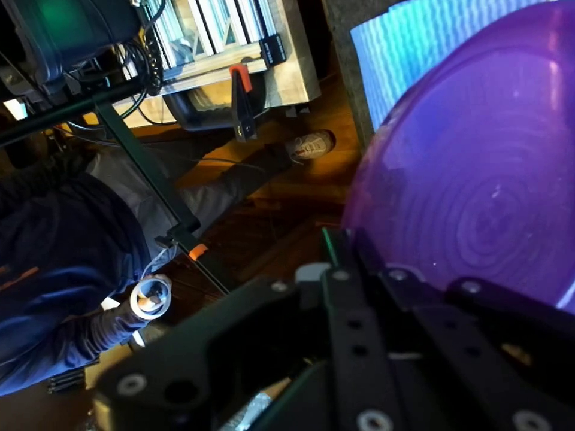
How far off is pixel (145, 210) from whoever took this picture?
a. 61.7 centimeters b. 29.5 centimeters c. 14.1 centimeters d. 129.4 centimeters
d. 129.4 centimeters

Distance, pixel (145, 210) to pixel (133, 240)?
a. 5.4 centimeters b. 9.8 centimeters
b. 9.8 centimeters

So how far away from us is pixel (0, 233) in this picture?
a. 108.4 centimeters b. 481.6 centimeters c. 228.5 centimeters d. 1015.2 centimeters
a. 108.4 centimeters

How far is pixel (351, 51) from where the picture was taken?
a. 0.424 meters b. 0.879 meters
a. 0.424 meters

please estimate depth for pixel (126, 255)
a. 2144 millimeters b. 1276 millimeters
b. 1276 millimeters

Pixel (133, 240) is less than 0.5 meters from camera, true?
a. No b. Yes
a. No

